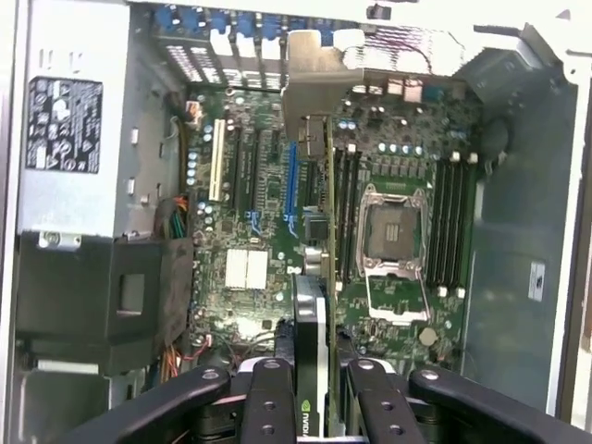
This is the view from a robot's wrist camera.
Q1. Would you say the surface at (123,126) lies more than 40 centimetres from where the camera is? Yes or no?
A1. No

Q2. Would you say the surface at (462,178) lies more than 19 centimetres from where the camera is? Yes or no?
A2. Yes

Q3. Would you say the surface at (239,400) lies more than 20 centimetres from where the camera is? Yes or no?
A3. No

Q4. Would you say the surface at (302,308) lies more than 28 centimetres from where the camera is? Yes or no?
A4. No

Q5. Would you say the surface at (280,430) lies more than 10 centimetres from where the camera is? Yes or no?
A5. No

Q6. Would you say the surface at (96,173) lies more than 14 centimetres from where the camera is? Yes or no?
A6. Yes

